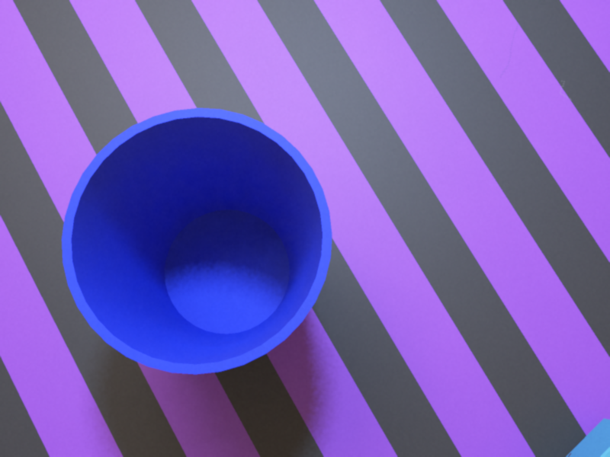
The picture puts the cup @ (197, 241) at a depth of 31.9 centimeters.
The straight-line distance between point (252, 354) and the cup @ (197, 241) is 10.4 centimeters.
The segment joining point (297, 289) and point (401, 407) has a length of 8.0 centimeters.
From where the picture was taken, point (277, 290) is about 31.5 centimeters away.
